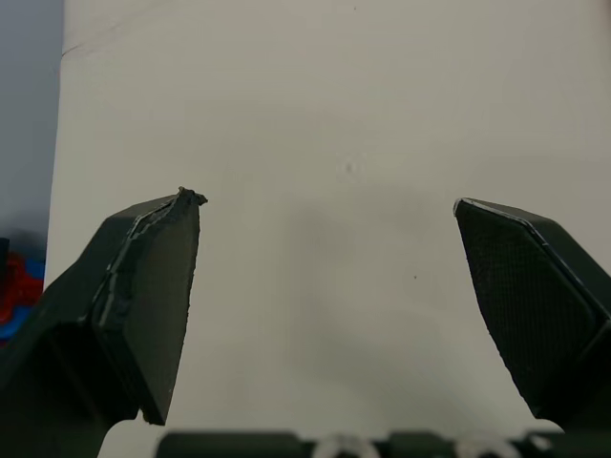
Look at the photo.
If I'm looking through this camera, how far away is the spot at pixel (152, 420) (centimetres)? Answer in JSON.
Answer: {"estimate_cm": 6.7}
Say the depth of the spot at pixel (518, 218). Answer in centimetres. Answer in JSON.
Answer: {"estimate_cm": 7.4}
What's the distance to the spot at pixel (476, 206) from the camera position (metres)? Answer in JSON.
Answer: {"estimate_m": 0.091}
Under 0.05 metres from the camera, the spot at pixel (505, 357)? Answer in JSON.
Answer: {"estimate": false}
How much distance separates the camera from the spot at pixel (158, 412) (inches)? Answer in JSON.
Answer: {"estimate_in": 2.6}
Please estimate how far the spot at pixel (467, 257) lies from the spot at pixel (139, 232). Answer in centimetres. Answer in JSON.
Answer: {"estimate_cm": 7.7}
